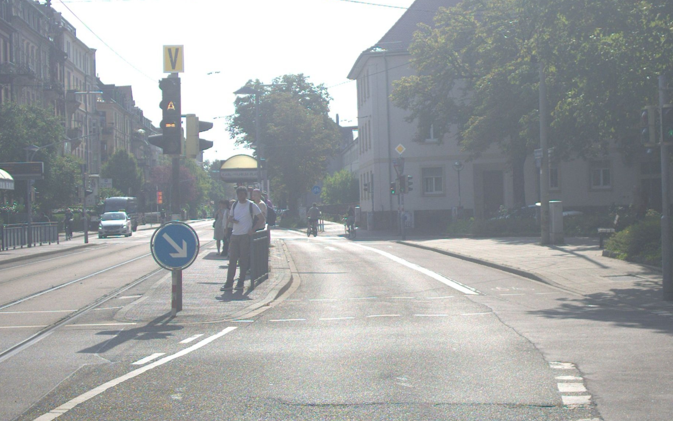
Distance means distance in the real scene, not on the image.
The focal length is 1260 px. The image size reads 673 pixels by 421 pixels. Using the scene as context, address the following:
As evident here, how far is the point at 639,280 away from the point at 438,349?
1211cm

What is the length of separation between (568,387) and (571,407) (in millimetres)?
931

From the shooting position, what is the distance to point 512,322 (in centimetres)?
1632

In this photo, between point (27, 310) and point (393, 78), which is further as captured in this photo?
point (393, 78)

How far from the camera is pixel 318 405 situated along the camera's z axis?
380 inches

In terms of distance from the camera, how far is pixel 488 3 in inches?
2544

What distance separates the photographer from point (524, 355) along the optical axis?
41.9 feet

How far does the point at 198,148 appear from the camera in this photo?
1783 centimetres

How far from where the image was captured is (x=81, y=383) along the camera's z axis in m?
10.9

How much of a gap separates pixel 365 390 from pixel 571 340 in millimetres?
4364

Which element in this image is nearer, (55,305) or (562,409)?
(562,409)

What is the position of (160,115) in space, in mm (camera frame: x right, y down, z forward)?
(-2476, -1325, 17737)

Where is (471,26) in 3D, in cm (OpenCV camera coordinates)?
(673, -911, 6285)

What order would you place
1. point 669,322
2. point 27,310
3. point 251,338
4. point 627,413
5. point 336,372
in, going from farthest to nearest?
point 27,310
point 669,322
point 251,338
point 336,372
point 627,413

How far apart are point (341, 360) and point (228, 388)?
2.15 m

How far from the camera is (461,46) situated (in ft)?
208

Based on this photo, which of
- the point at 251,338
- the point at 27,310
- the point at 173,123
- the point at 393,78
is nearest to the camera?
the point at 251,338

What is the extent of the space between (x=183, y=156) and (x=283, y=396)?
7.95 meters

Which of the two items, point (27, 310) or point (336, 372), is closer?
point (336, 372)

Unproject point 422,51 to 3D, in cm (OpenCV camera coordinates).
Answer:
(445, -820, 6543)

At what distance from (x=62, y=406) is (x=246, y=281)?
495 inches

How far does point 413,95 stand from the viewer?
6713 cm

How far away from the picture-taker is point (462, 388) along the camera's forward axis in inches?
414
